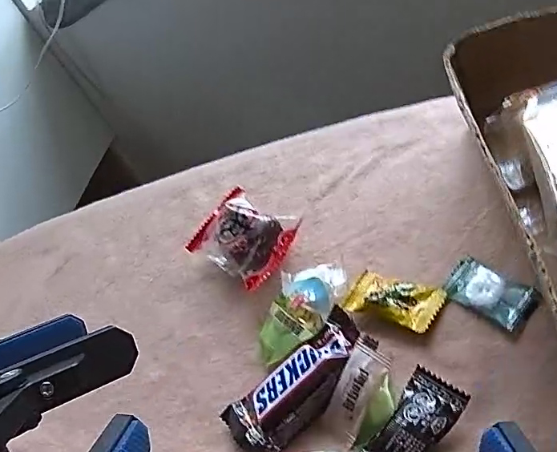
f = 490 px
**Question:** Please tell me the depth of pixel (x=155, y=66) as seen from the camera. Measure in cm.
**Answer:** Estimated at 82.9 cm.

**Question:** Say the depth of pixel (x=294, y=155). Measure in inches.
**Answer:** Approximately 14.7 in.

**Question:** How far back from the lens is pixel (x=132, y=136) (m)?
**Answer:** About 0.955 m.

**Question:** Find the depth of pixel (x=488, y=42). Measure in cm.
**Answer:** 27.3 cm, roughly.

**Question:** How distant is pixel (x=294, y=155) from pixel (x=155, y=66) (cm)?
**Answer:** About 56.1 cm, straight-line.

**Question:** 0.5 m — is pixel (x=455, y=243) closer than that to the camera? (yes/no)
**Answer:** yes

